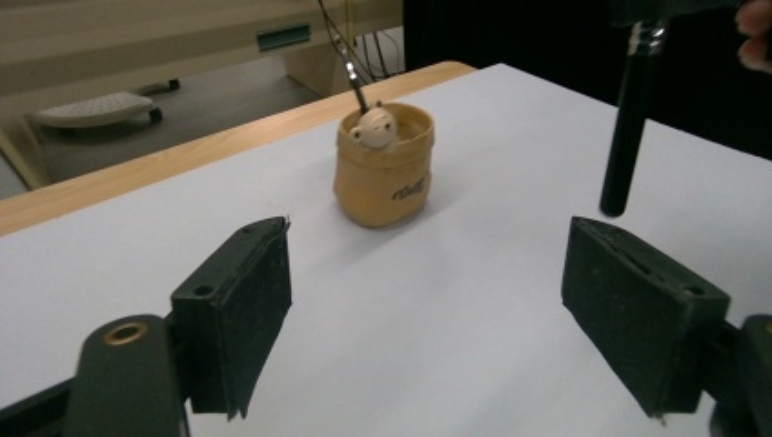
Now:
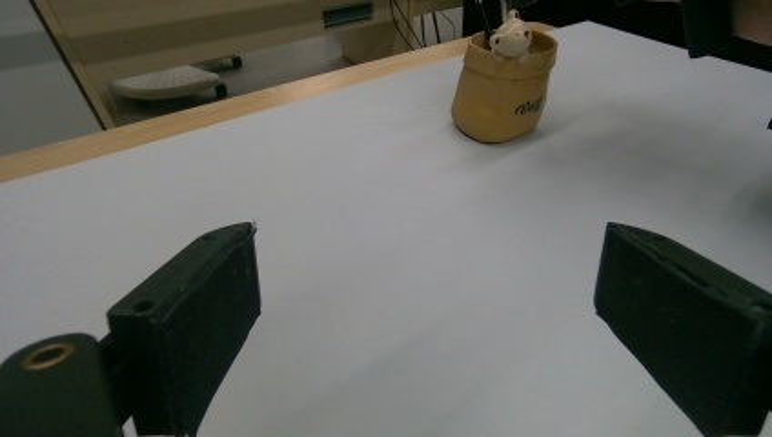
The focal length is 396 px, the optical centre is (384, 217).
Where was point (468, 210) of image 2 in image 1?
[333, 321]
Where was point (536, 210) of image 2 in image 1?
[406, 317]
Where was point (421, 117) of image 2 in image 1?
[307, 194]
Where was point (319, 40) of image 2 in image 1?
[260, 61]
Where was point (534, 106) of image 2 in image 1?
[414, 189]
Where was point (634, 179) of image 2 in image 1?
[516, 267]
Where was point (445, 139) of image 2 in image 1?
[326, 223]
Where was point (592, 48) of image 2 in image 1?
[500, 96]
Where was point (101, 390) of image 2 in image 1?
on the gripper
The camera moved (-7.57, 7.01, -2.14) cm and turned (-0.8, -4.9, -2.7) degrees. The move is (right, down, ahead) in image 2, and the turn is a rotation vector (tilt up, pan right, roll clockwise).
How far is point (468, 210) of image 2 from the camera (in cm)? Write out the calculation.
In image 1: (333, 321)
Lens distortion: small
Without the rotation = (333, 321) rotated by (0.8, 4.9, 2.7) degrees = (363, 313)
Disparity in x = 363 - 468 = -105 px
Pixels from centre = 363 - 384 = -21 px
Depth = (focal length * move right - pixels from centre * move ahead) / disparity = (396 * (-7.57) - (-21) * (-2.14)) / (-105) = (-2997.72 - 44.94) / (-105) = -3042.66 / (-105) = 29.0 cm
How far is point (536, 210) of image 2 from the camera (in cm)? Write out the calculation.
In image 1: (406, 317)
Lens distortion: small
Without the rotation = (406, 317) rotated by (0.8, 4.9, 2.7) degrees = (435, 314)
Disparity in y = 314 - 210 = 104 px
Pixels from centre = 314 - 217 = 97 px
Depth = (focal length * move down - pixels from centre * move ahead) / disparity = (396 * 7.01 - 97 * (-2.14)) / 104 = (2775.96 - (-207.58)) / 104 = 2983.54 / 104 = 28.7 cm
